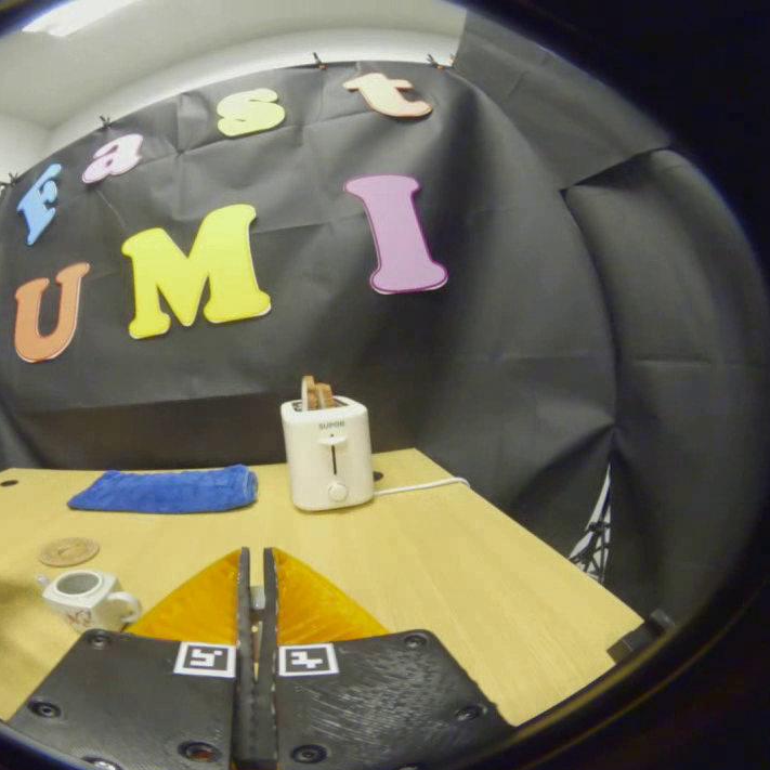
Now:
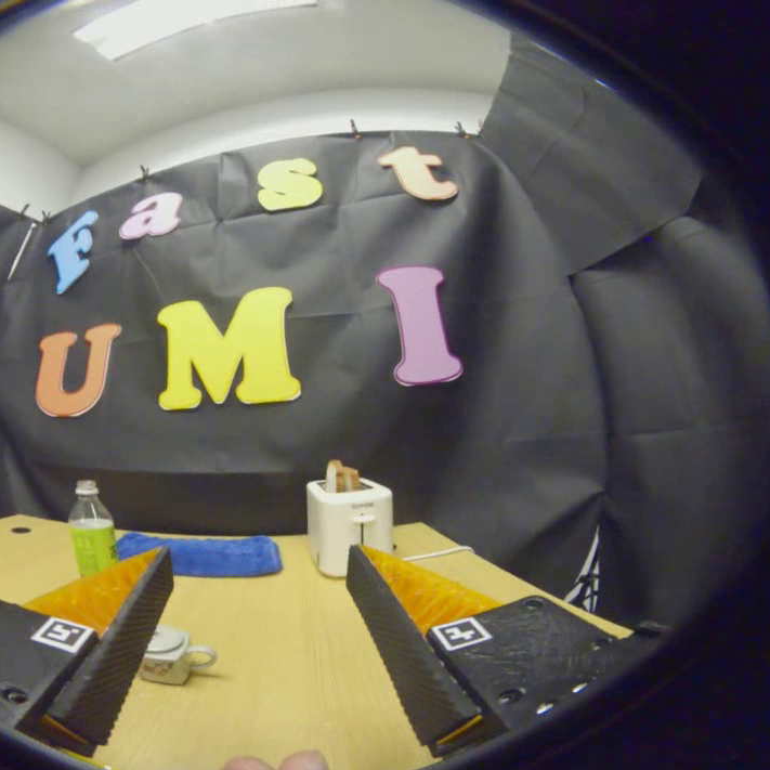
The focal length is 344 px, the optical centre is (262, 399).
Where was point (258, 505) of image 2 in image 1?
[236, 432]
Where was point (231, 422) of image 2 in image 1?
[201, 345]
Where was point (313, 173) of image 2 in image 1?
[275, 100]
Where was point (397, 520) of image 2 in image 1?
[381, 444]
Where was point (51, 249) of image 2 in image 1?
[19, 205]
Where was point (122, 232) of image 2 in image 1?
[85, 177]
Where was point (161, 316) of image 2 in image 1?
[126, 247]
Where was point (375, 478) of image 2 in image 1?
[351, 394]
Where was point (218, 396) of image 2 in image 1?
[186, 319]
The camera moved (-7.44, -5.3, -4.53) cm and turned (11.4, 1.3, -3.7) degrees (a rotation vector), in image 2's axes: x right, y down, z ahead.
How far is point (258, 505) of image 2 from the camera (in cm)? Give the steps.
In image 1: (236, 432)
Lens distortion: too large to triangulate
Depth ≈ 74.7 cm
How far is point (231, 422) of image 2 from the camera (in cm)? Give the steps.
In image 1: (201, 345)
Lens distortion: too large to triangulate
Depth ≈ 79.0 cm
